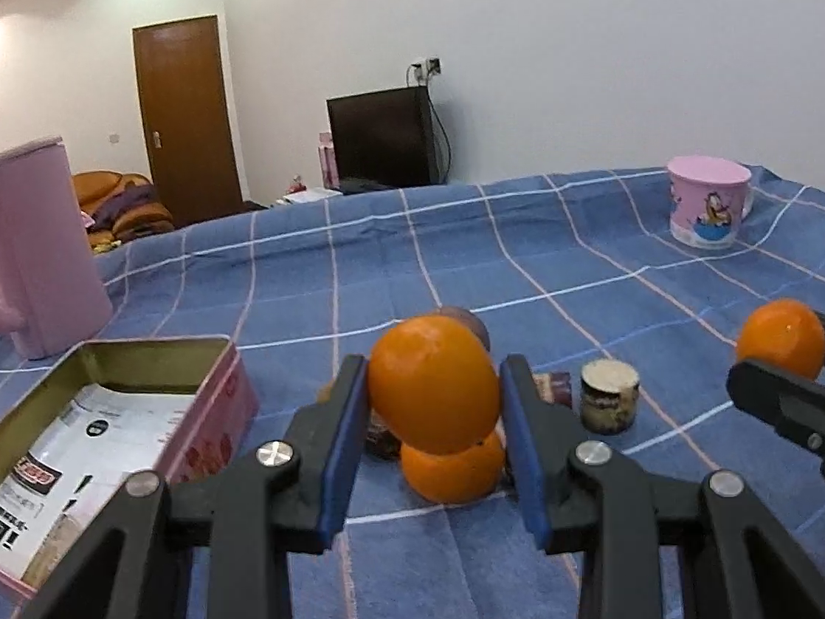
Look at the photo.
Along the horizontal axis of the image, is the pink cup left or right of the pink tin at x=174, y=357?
Right
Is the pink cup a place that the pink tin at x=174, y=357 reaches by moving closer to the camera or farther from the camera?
Farther
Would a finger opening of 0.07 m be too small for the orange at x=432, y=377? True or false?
False
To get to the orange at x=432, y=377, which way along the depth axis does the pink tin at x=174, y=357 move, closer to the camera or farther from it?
Closer
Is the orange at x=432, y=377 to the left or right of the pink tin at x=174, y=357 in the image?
Right
